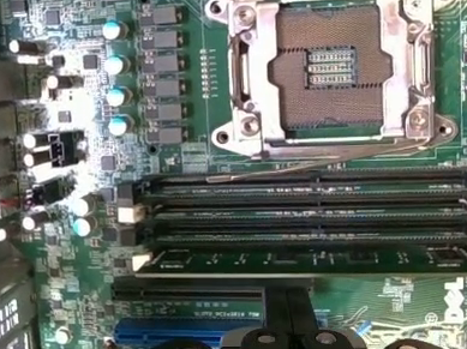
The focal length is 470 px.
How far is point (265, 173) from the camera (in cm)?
20.6
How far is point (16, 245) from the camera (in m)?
0.23
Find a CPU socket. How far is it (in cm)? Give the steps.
Position in the image: (331, 67)
Edge pixels: (229, 72), (433, 60)
Size in the image = sqrt((433 - 229)^2 + (72 - 60)^2) = 204 px
True size ≈ 8.3 cm
Distance from the camera = focal length * true size / size in the image = 470 * 8.3 / 204 = 19.1 cm
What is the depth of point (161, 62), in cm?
20.3
